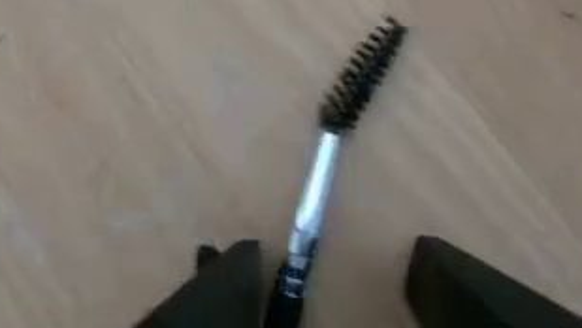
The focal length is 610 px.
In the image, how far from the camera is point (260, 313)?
3.86 inches

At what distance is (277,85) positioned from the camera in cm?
10.5

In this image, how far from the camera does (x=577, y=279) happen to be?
10.1 centimetres

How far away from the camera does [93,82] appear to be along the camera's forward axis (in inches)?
4.12

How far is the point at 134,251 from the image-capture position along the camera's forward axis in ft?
0.33

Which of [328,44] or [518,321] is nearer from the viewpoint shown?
[518,321]

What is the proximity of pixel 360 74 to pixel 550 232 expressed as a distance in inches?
1.62

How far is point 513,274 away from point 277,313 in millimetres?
39

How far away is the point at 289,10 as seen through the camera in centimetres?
10.7

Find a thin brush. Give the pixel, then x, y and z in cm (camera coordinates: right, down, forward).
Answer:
(319, 164), at (0.5, 0.0, 10.2)

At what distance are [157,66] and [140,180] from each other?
0.78 inches

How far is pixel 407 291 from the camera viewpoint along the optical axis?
0.10 metres

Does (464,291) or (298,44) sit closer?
(464,291)

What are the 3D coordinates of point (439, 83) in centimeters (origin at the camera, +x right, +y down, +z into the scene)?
(2.5, -1.4, 10.5)

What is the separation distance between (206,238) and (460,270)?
1.60 inches

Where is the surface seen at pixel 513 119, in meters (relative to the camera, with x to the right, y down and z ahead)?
(0.038, -0.008, 0.105)

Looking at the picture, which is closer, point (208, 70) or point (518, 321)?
point (518, 321)

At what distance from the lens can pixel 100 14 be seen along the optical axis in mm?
106
